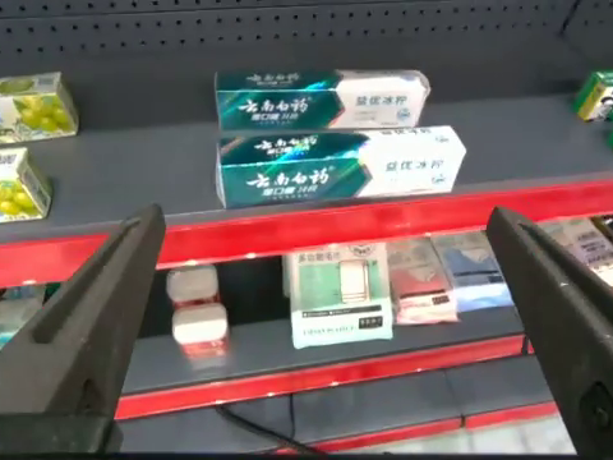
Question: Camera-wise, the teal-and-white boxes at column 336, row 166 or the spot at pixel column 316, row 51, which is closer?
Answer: the teal-and-white boxes at column 336, row 166

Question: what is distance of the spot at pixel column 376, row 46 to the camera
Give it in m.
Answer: roughly 0.561 m

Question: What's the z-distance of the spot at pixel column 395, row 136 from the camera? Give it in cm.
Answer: roughly 37.0 cm

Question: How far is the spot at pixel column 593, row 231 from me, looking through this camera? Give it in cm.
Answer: roughly 82.2 cm

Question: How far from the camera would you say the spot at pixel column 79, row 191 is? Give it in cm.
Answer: roughly 37.2 cm

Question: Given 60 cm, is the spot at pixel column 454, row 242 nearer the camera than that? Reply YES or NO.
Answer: NO

